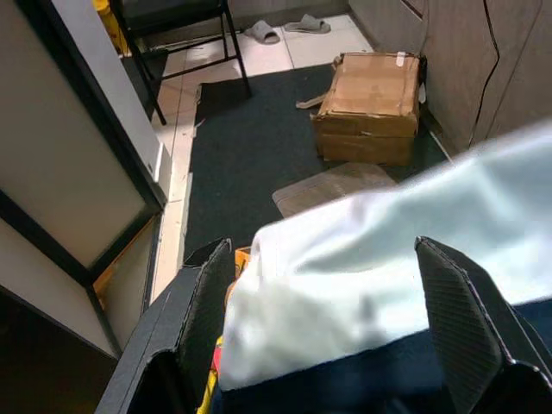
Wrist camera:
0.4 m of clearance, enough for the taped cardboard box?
yes
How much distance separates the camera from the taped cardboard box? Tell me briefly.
It's 0.979 m away.
